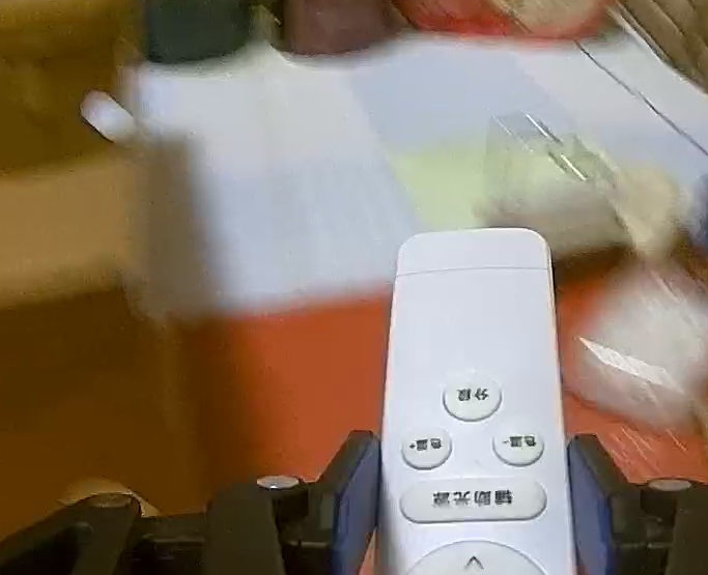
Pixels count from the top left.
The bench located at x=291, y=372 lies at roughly 14.1 inches from the camera.
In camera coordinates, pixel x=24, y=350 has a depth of 8.2 inches.
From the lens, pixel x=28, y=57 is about 18.4 inches away.
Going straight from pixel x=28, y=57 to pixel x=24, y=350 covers 13.1 inches.
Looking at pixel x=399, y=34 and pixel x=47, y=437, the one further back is pixel x=399, y=34.
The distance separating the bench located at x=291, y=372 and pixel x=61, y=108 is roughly 10.7 inches.
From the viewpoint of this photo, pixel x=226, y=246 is 17.4 inches away.
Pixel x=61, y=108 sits 19.5 inches from the camera.
